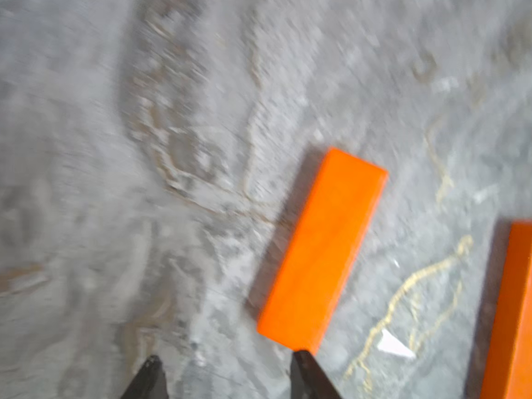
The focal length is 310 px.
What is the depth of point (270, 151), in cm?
16.1
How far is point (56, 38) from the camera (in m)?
0.170
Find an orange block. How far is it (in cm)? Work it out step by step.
Position in the image: (347, 187)
Edges: (284, 345), (358, 159)
Span in the image = sqrt((358 - 284)^2 + (345 - 159)^2) = 200 px
True span ≈ 8.8 cm
Depth = focal length * true span / span in the image = 310 * 8.8 / 200 = 13.6 cm
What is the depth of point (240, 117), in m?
0.163
